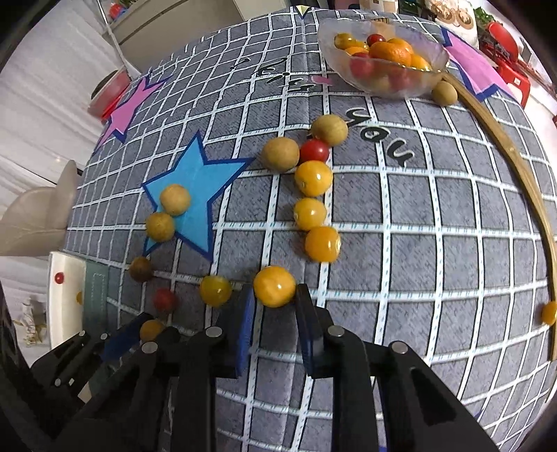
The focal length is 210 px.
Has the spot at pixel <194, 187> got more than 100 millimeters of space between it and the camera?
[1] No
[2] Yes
2
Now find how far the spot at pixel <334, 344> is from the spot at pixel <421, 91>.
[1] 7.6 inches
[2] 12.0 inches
1
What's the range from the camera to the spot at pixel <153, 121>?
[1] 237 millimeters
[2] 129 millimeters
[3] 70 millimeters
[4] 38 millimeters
1
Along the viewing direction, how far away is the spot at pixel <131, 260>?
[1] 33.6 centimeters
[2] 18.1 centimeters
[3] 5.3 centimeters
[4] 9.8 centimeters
2
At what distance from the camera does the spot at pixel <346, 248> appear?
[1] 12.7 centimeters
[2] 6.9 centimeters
1
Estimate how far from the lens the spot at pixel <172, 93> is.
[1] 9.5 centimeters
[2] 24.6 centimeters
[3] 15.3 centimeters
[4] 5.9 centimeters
2
